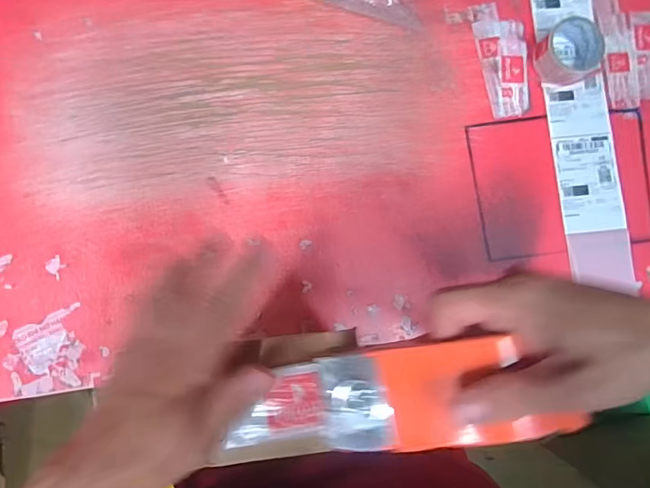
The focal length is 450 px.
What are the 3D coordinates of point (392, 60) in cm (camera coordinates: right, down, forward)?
(10.6, -28.6, 71.2)

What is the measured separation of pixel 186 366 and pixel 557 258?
2.048ft

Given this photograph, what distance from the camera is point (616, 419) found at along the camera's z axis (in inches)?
53.02

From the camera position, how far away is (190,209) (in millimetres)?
660

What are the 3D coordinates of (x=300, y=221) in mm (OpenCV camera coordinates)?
(-37, -34, 672)

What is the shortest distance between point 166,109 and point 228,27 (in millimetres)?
158

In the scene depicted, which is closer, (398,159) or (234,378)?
(234,378)

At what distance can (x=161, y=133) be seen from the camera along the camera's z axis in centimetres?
67.0

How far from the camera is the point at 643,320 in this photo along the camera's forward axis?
22.7 cm

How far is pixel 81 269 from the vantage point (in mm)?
640

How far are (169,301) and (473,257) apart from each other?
508mm

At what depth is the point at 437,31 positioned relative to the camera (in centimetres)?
72.4

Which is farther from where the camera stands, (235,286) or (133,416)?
(235,286)

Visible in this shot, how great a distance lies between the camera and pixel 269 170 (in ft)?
2.21

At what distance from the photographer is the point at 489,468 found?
1160 mm

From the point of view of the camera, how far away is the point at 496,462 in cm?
116.8

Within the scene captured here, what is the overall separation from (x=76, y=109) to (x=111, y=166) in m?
0.10

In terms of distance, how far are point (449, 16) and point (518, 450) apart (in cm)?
102.7

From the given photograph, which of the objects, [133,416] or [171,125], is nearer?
[133,416]

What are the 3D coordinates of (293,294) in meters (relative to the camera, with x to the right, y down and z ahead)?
(-0.047, 0.074, 0.660)

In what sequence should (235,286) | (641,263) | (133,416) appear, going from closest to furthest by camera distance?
1. (133,416)
2. (235,286)
3. (641,263)

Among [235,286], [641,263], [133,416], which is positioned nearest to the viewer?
[133,416]

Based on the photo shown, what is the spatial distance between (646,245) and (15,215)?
0.96 metres
